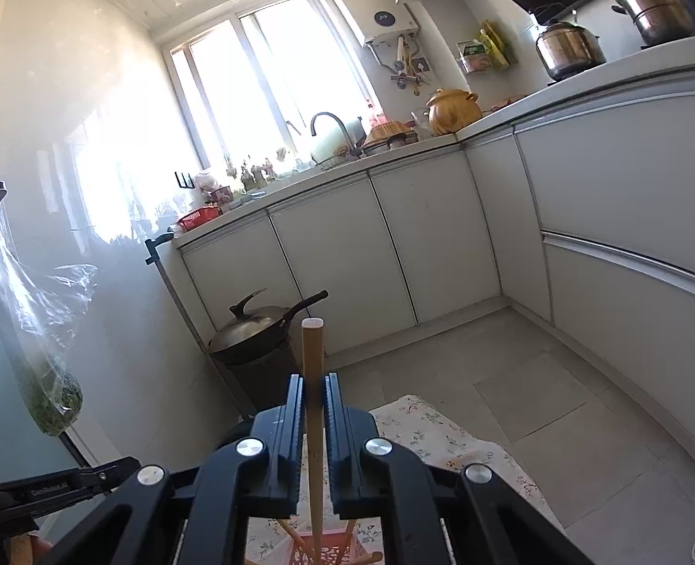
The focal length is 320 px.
the surface at 312,562 z-depth (centimetres)	25.1
point-to-point distance the surface at 254,338–the surface at 138,234 (centimetres)	55.0
distance from camera to the surface at 166,212 (centimetres)	116.6
the surface at 267,293-the surface at 138,234 closer to camera	surface at 138,234
the surface at 254,338 range from camera (centimetres)	94.8
